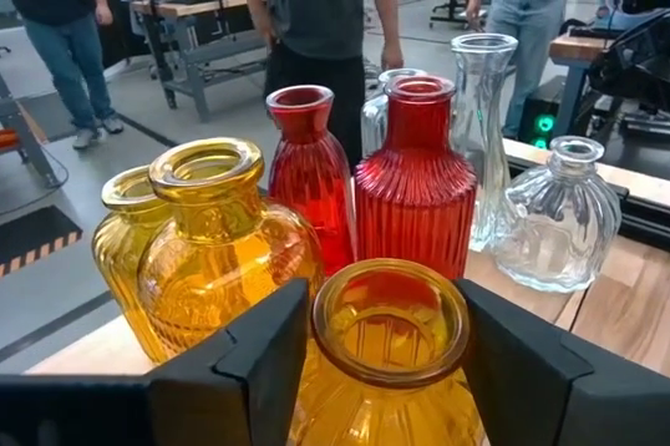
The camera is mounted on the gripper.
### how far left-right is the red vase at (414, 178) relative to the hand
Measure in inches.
Maybe 0.7 in right.

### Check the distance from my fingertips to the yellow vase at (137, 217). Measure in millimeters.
It's 116 mm.

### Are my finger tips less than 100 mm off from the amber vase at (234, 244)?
Yes.

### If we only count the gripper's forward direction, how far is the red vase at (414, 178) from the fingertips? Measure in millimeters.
It's 76 mm.

